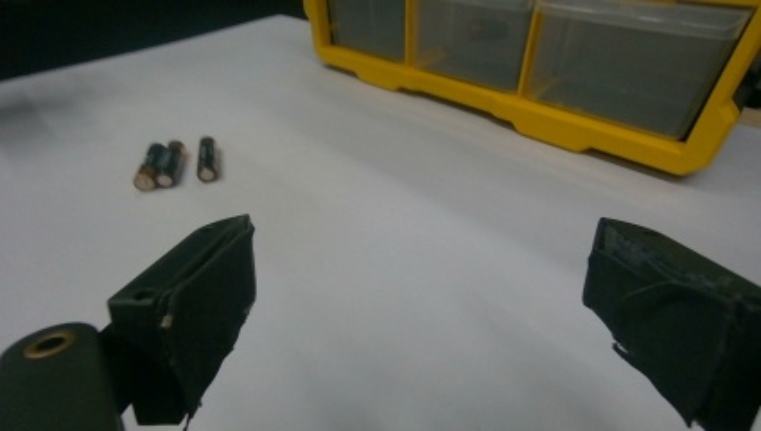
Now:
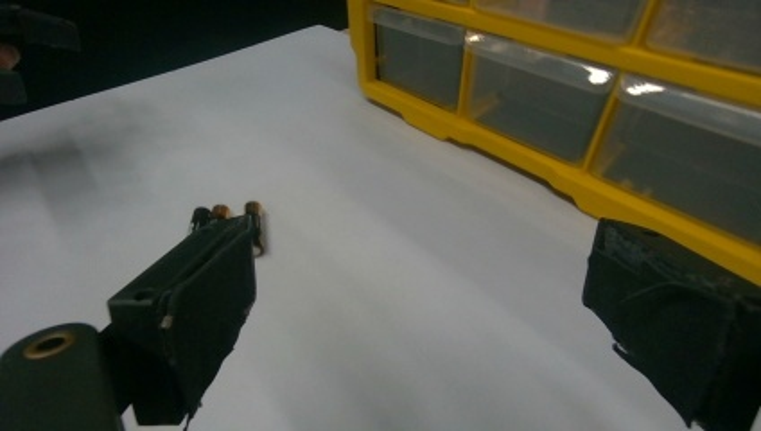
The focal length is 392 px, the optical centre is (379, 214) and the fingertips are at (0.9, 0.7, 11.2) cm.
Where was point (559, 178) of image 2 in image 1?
[498, 105]
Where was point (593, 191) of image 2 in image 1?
[528, 110]
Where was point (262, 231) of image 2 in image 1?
[216, 159]
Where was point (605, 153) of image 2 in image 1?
[538, 78]
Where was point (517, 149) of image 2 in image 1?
[460, 86]
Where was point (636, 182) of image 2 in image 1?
[567, 102]
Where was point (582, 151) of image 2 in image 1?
[517, 77]
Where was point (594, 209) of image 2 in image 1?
[531, 129]
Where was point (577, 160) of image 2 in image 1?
[513, 88]
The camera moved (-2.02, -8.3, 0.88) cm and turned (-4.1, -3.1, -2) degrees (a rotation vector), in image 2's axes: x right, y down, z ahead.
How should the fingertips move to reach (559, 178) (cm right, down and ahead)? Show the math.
Same point in image 1: (498, 105)
Lens distortion: small
Corrected for the turn = (498, 105) rotated by (4.1, 3.1, 2) degrees = (529, 77)
Parallax in y = 77 - 178 = -101 px
Pixels from centre = 77 - 214 = -137 px
Depth = (focal length * move down - pixels from centre * move ahead) / parallax = (392 * (-8.3) - (-137) * 0.88) / (-101) = (-3253.6 - (-120.56)) / (-101) = -3133.04 / (-101) = 31.0 cm
Right of the camera = (x - centre x) * depth / focal length = (559 - 379) * 31.0 / 392 = 14.2 cm
Down from the camera = (y - centre y) * depth / focal length = (178 - 214) * 31.0 / 392 = -2.8 cm
From the fingertips = (right, down, depth) - fingertips = (14.2, -2.8, 31.0) - (0.9, 0.7, 11.2) = (13.3, -3.5, 19.8) cm
Between the fingers? no
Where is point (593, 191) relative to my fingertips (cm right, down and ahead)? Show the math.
Same point in image 1: (528, 110)
Lens distortion: small
Corrected for the turn = (528, 110) rotated by (4.1, 3.1, 2) degrees = (561, 82)
Parallax in y = 82 - 191 = -109 px
Pixels from centre = 82 - 214 = -132 px
Depth = (focal length * move down - pixels from centre * move ahead) / parallax = (392 * (-8.3) - (-132) * 0.88) / (-109) = (-3253.6 - (-116.16)) / (-109) = -3137.44 / (-109) = 28.8 cm
Right of the camera ≈ 15.9 cm
Down from the camera ≈ -1.8 cm
From the fingertips = (right, down, depth) - fingertips = (15.9, -1.8, 28.8) - (0.9, 0.7, 11.2) = (15.0, -2.5, 17.6) cm
Between the fingers? no
